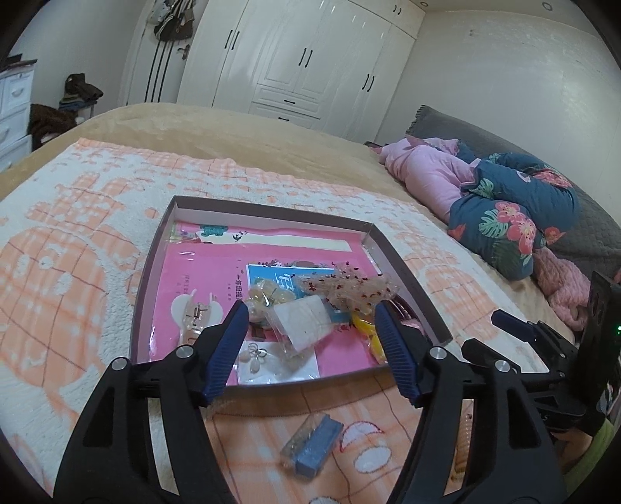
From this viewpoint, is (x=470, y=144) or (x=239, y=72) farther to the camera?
(x=239, y=72)

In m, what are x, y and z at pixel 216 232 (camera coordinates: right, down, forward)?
(-0.119, -0.018, 0.288)

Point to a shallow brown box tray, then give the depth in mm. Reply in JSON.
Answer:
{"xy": [408, 271], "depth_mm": 306}

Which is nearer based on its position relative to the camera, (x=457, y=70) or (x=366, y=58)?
(x=457, y=70)

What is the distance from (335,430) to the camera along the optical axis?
12.1 cm

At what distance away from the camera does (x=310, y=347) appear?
0.624 feet

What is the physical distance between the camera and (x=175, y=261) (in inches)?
8.96

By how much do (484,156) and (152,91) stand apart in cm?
345.9

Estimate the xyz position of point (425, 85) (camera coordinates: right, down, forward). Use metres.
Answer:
(1.260, -1.764, 1.939)

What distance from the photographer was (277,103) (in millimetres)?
2207

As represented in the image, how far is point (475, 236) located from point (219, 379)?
0.753 m

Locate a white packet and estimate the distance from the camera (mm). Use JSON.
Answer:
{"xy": [305, 322], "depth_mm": 189}

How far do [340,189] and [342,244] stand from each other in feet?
0.885

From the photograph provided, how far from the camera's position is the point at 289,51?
6.077ft

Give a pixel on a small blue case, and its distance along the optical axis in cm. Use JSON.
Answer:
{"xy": [316, 446], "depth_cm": 11.1}

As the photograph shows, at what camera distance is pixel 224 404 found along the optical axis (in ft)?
0.457

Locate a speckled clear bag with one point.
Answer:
(349, 289)

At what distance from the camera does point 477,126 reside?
4.621 ft

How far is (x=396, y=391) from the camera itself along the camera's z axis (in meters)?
0.190

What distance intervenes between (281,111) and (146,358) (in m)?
2.644

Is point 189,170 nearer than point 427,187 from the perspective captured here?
Yes
